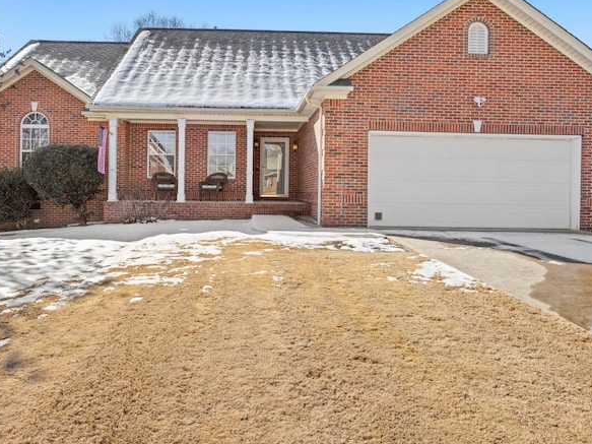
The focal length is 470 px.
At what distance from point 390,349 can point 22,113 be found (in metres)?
14.0

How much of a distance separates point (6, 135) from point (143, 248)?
8.88 meters

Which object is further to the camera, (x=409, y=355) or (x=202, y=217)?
(x=202, y=217)

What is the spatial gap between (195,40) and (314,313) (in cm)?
1504

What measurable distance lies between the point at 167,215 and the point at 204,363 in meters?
9.77

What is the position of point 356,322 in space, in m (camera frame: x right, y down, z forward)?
(0.52, 0.87, 4.25)

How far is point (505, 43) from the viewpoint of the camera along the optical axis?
423 inches

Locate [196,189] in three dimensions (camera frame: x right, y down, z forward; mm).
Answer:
(-3088, -1021, 14247)

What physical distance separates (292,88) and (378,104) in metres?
4.35

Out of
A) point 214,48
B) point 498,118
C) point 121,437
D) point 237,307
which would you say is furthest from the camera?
point 214,48

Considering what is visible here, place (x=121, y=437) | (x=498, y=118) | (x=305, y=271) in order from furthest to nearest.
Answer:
(x=498, y=118)
(x=305, y=271)
(x=121, y=437)

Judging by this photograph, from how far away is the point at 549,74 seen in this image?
35.6 feet

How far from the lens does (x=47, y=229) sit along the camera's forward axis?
12.2 m

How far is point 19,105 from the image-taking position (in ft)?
44.2

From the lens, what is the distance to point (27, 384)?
300 cm

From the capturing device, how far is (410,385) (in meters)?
3.09

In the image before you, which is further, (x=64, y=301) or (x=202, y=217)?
(x=202, y=217)

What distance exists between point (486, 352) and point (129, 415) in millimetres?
2518

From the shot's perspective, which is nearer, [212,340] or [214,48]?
[212,340]

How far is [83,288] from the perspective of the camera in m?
5.31

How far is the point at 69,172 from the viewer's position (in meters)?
12.1

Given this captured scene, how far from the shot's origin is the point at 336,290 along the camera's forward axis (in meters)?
5.35

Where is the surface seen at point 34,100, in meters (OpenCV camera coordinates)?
(-7.93, -3.69, 13.49)
